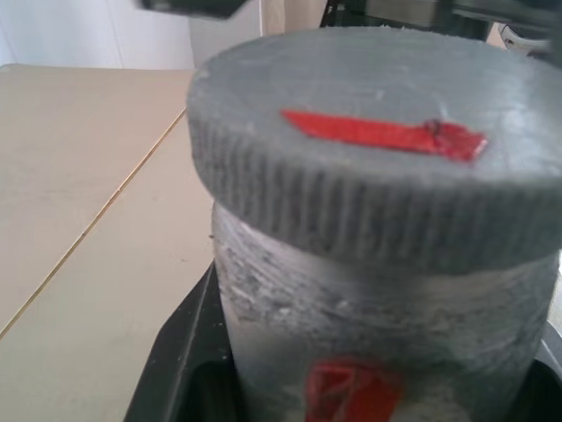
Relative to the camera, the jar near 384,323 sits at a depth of 5.6 cm.
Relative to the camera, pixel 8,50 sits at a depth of 78.1 cm.
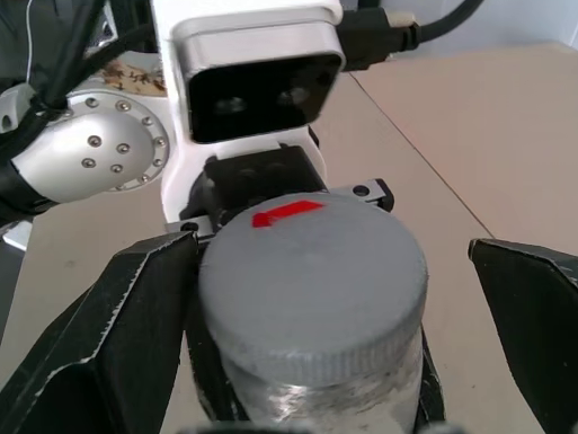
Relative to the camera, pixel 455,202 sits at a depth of 43.1 cm.
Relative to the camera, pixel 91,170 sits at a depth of 21.3 cm.
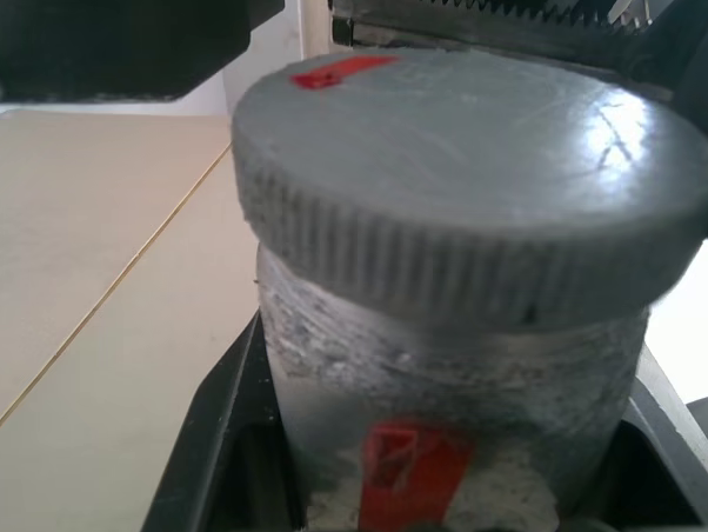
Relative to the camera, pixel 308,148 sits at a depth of 5.5 cm.
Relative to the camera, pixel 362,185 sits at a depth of 5.0 cm.
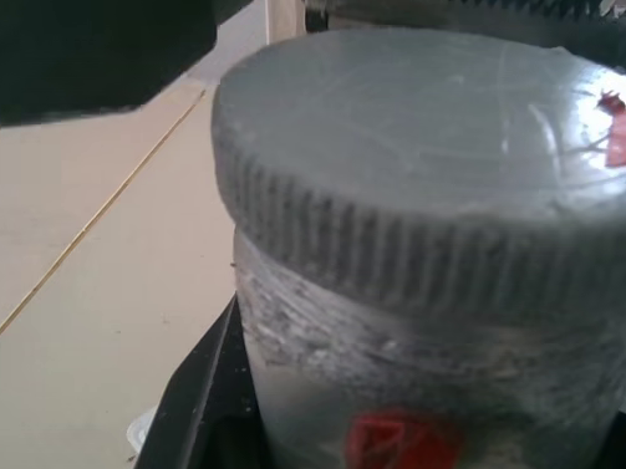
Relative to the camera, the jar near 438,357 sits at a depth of 5.4 cm.
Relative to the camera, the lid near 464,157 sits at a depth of 5.2 cm.
